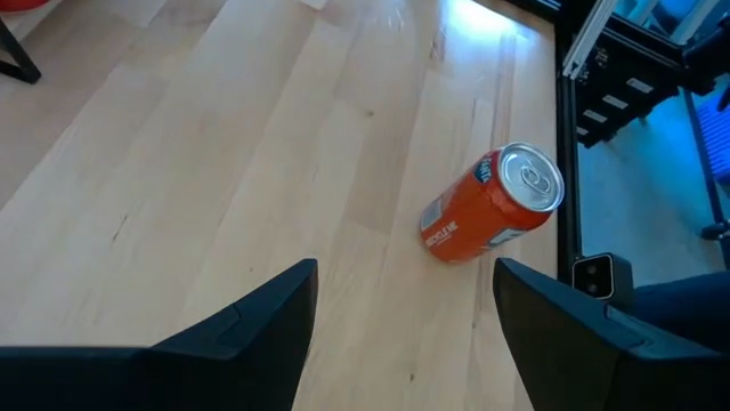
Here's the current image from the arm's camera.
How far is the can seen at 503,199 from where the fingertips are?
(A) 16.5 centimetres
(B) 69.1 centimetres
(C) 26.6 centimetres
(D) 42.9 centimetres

A

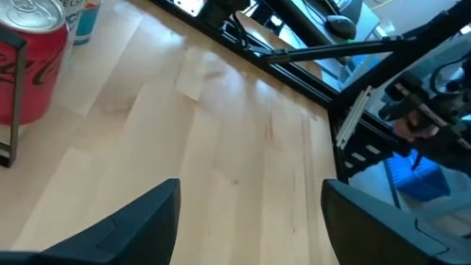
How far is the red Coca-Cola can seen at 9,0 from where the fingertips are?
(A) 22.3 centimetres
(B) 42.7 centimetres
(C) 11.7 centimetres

A

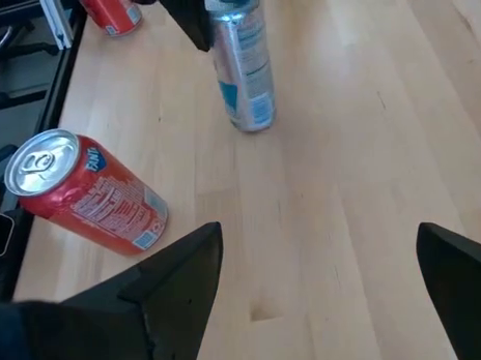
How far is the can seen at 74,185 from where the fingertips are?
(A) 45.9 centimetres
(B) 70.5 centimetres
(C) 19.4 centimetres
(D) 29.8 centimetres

C

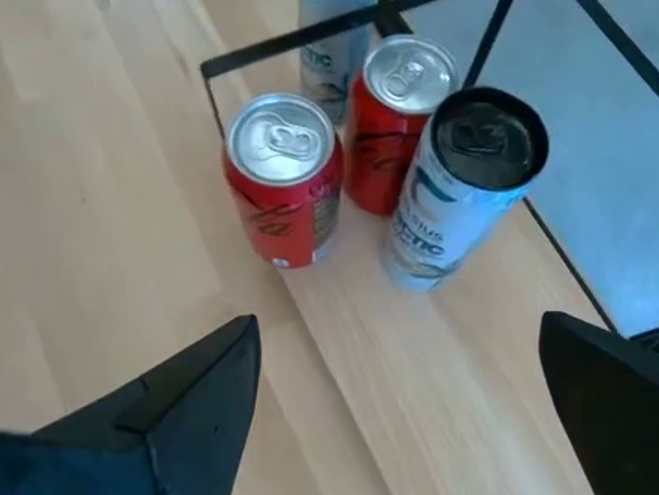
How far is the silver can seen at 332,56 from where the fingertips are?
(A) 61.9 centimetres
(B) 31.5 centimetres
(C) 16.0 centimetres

B

